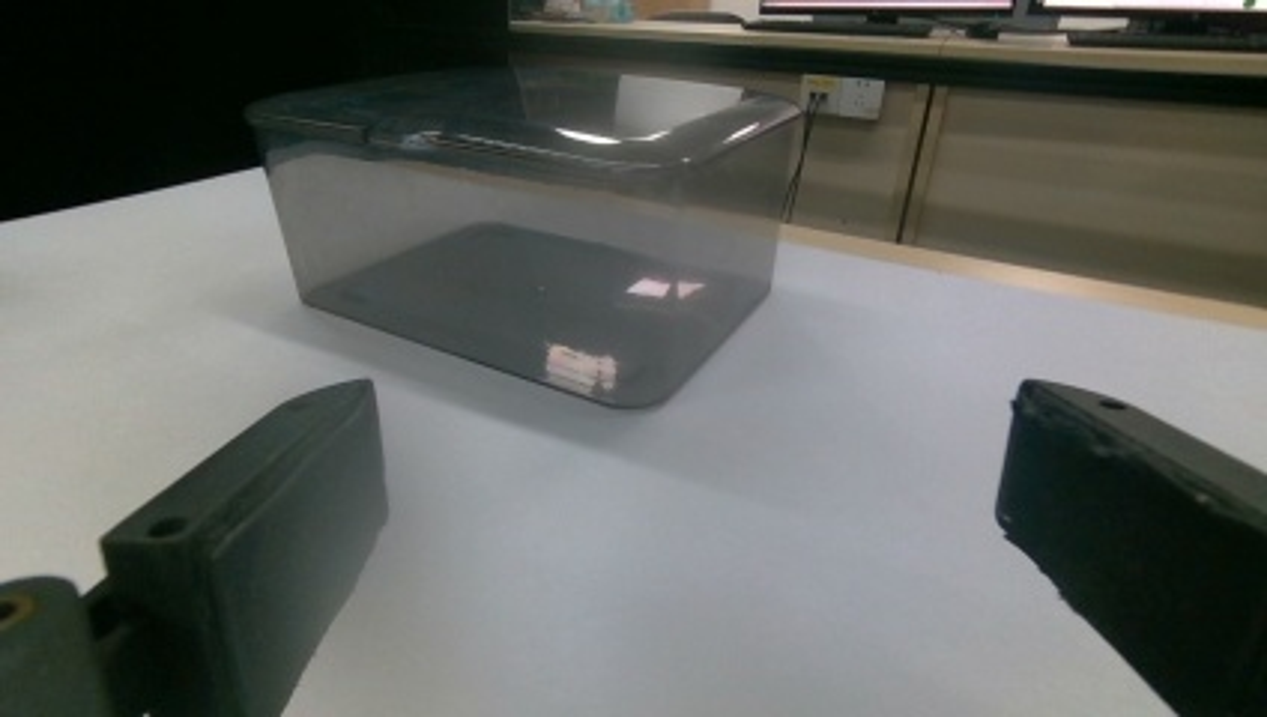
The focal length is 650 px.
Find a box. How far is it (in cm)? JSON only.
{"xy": [533, 225], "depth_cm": 24.5}
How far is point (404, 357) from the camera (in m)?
0.305
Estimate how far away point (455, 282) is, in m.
0.281
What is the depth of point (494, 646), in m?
0.173
